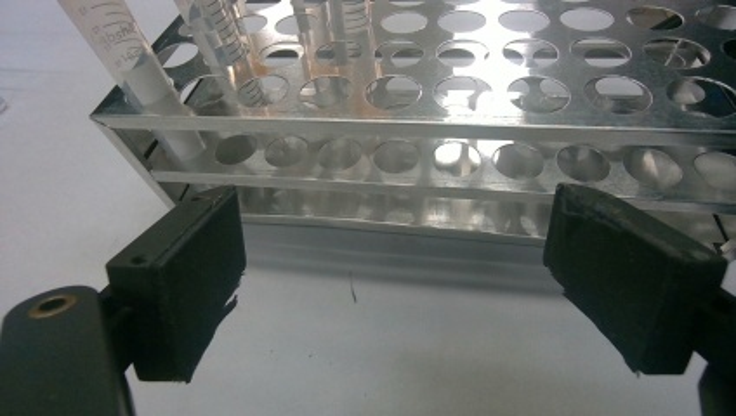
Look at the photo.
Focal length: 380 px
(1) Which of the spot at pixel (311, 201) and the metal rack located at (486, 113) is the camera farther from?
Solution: It would be the spot at pixel (311, 201).
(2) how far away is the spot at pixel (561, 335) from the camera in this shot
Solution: Its depth is about 145 mm.
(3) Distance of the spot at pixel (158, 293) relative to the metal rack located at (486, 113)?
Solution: My estimate is 99 mm.
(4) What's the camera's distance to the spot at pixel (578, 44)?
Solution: Roughly 136 mm from the viewpoint.
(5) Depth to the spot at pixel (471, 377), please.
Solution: I'd say 139 mm.
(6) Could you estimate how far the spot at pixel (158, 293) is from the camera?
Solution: 65 mm.
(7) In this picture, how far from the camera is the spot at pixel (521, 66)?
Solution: Somewhere near 127 mm.
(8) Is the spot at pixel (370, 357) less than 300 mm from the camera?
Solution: Yes.
